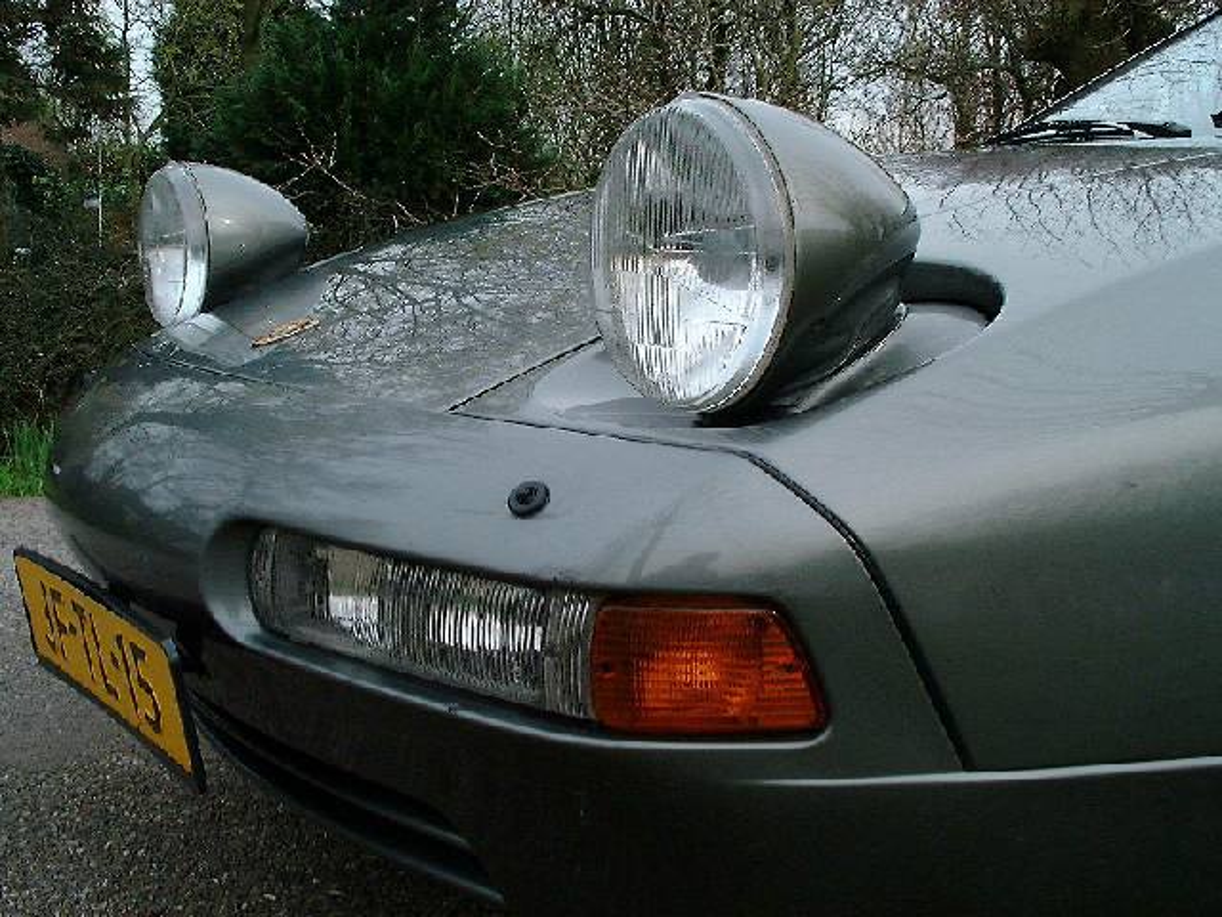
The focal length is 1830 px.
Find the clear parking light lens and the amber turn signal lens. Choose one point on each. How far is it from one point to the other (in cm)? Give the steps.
Clear parking light lens: at (426, 621), depth ≈ 123.4 cm
Amber turn signal lens: at (699, 669), depth ≈ 115.7 cm
Gap in the image plane ≈ 18.1 cm
Depth gap = 123.4 - 115.7 = 7.7 cm
Distance = √(gap in the image plane² + depth gap²) = √(18.1² + 7.7²) = 19.7 cm
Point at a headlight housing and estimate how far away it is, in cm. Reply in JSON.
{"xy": [743, 251], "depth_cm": 121.2}
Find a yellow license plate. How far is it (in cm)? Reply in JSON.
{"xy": [109, 660], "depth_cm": 152.7}
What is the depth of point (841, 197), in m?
1.230
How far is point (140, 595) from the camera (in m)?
1.478
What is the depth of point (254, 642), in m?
1.344
